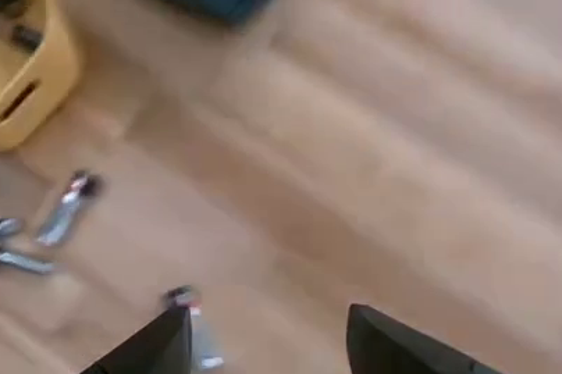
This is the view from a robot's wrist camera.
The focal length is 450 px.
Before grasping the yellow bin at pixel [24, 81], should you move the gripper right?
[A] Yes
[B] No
[B] No

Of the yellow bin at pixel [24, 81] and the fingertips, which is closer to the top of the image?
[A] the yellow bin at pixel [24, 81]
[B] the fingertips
[A] the yellow bin at pixel [24, 81]

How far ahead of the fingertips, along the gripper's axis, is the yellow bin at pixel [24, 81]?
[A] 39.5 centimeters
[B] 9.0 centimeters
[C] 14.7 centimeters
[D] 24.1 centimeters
[C] 14.7 centimeters

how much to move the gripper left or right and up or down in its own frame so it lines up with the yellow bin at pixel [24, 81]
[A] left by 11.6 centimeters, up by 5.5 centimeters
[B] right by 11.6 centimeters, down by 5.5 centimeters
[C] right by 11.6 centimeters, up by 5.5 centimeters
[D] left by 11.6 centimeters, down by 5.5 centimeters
[A] left by 11.6 centimeters, up by 5.5 centimeters

